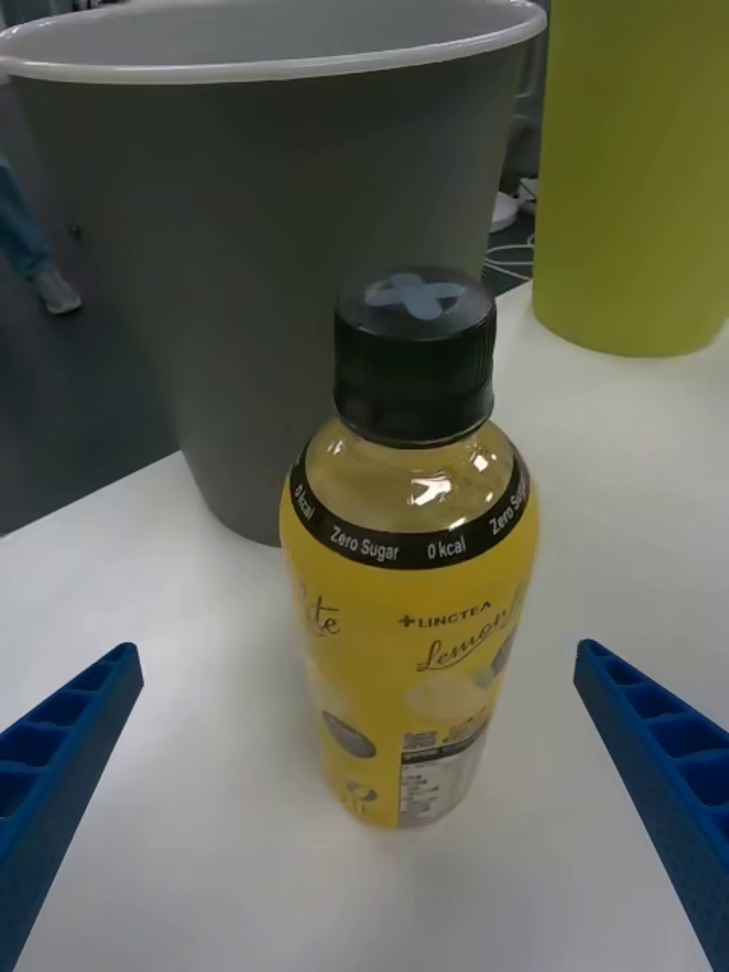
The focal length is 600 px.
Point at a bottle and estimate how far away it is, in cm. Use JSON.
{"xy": [410, 608], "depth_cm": 12.4}
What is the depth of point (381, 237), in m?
0.21
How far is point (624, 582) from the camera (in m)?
0.31
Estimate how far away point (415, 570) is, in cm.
12.1
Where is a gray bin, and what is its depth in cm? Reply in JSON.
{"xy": [258, 230], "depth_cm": 19.3}
